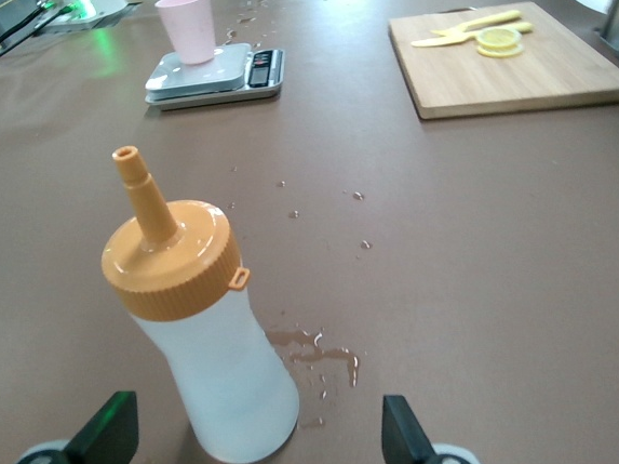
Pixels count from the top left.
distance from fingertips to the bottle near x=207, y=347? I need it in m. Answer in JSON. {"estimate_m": 0.035}
